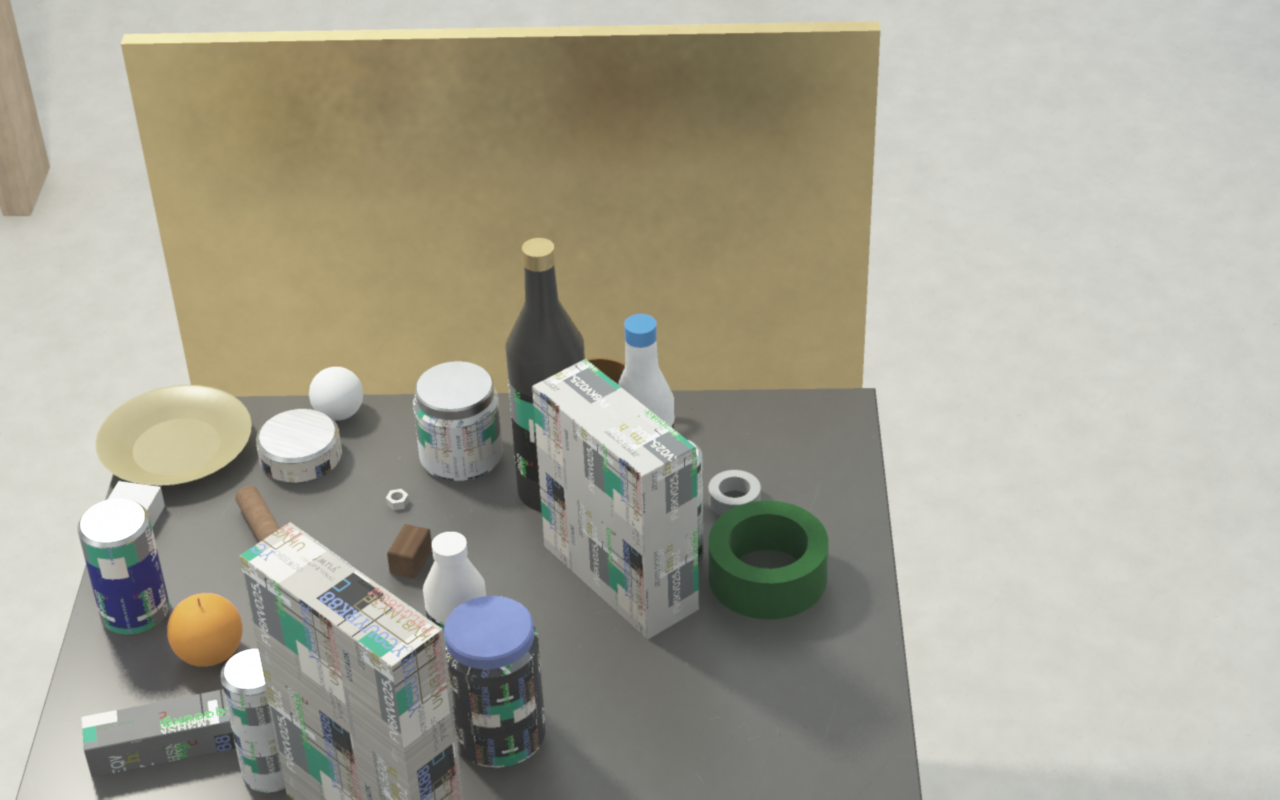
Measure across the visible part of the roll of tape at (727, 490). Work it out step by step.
Real span ~ 5.4 cm
Opposite edges: (709, 498), (757, 479)
Apparent span = sqrt((757 - 709)**2 + (498 - 479)**2) = 52 px
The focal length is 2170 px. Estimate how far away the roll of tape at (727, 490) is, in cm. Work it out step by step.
Distance = focal length * real span / apparent span = 2170 * 5.4 / 52 = 225.3 cm
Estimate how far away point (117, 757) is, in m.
1.92
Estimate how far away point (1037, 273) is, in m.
3.96
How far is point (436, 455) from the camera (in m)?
2.19
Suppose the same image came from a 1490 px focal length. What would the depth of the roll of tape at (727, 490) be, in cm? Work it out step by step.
Distance = focal length * real span / apparent span = 1490 * 5.4 / 52 = 154.7 cm
